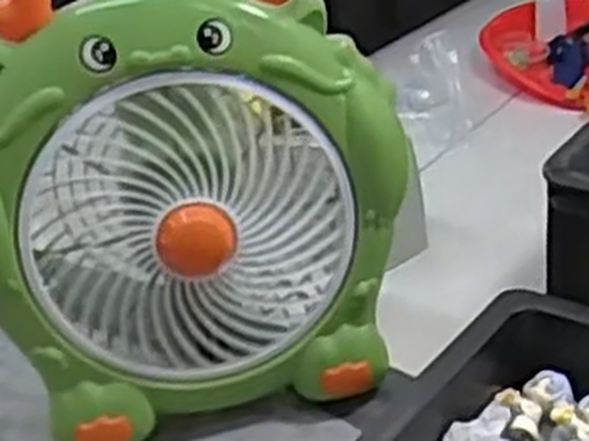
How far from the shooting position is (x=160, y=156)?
0.604 metres

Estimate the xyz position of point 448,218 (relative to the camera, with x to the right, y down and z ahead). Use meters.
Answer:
(0.125, -0.002, 0.852)

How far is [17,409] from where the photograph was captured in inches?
27.64

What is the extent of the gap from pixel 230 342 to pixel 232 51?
177mm

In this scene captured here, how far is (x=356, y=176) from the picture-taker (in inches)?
24.26

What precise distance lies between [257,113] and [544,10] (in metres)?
0.630

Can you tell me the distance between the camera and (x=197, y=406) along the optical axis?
647mm

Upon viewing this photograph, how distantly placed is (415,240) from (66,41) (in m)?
0.342

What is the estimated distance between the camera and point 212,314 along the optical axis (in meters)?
0.645

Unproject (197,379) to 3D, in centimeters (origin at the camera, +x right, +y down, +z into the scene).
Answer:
(-5.7, 9.5, 64.0)

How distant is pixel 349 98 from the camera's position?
604 mm

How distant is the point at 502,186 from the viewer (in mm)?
887

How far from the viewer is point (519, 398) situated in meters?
0.577

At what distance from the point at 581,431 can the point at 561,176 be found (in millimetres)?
176

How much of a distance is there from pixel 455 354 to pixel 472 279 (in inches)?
8.96

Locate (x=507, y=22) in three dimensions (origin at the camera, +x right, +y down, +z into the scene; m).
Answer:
(0.227, -0.211, 1.126)

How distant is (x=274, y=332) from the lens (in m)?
0.647

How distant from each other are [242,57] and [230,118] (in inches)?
1.36
